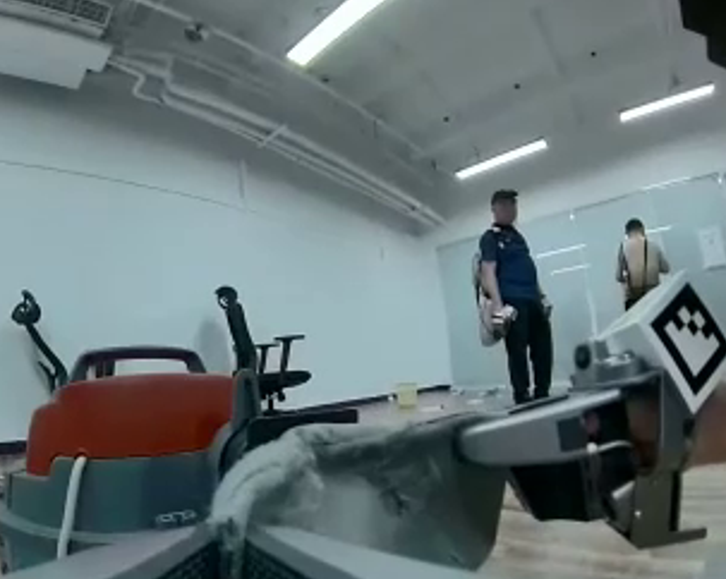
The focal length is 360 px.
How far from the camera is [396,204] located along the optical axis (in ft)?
18.905

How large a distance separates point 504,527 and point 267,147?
4.069 metres

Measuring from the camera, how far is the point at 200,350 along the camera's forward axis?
2.929 metres

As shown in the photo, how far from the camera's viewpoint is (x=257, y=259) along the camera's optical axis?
12.196 ft

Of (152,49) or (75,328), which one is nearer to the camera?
(75,328)

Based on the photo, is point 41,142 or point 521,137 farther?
point 521,137

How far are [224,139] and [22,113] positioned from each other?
6.873 feet

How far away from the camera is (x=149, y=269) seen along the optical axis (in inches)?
106.42

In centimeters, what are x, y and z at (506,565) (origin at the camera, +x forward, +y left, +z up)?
(73.1, -38.2, -61.0)

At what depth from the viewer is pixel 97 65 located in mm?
2181

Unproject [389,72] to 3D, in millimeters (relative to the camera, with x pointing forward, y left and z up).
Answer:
(4438, -457, 2674)

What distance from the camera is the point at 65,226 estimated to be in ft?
7.125

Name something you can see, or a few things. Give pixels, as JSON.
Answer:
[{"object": "grey fabric", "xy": [386, 472]}]

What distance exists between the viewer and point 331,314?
4.494 meters

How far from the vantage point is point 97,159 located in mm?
2496

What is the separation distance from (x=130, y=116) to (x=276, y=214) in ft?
6.225

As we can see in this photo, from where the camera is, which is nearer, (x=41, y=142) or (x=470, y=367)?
(x=41, y=142)

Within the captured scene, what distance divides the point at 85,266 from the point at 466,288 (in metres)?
5.760
